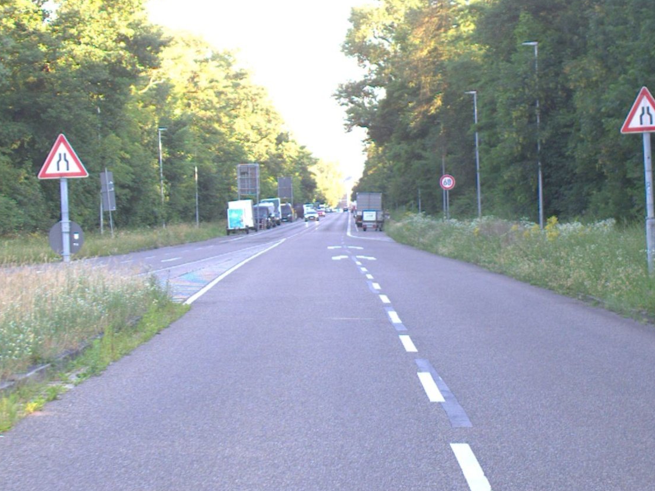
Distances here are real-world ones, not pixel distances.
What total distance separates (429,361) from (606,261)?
17370 mm

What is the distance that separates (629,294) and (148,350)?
12.4m

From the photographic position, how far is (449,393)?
17434 millimetres

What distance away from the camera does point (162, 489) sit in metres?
11.1

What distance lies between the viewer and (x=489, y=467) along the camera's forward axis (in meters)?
12.3

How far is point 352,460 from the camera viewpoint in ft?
41.3

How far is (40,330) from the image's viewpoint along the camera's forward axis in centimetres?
1956

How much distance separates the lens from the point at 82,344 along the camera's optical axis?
20.8 m

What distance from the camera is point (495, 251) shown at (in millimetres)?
57640

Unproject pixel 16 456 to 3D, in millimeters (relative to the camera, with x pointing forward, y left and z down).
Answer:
(12707, 1965, 1329)

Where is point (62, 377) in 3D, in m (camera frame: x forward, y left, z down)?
(18.36, 2.42, 1.19)

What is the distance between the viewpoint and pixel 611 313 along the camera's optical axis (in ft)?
102

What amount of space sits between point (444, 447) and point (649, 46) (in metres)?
45.7

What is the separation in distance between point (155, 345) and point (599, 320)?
8.43m

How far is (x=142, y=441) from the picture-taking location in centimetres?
1361

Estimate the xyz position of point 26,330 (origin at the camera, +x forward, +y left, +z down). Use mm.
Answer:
(19132, 2869, 808)

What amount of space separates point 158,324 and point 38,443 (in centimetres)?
1328
